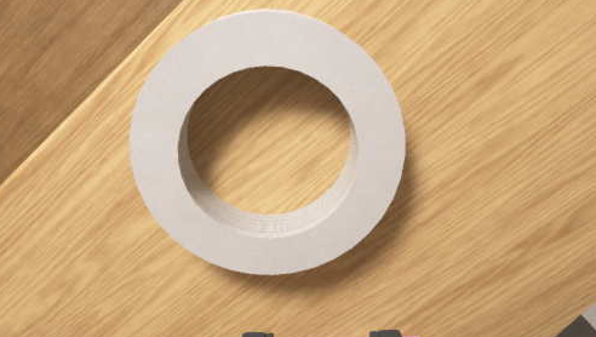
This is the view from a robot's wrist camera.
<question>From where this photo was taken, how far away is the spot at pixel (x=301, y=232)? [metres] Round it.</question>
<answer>Approximately 0.21 m</answer>
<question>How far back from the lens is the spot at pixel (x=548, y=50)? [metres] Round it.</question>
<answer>Approximately 0.22 m</answer>
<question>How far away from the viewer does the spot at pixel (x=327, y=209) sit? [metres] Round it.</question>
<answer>Approximately 0.22 m</answer>
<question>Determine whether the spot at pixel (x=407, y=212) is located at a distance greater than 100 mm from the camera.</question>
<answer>Yes</answer>
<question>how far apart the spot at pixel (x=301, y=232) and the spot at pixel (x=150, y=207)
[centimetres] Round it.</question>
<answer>Approximately 7 cm</answer>
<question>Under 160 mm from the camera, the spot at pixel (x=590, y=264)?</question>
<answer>No</answer>
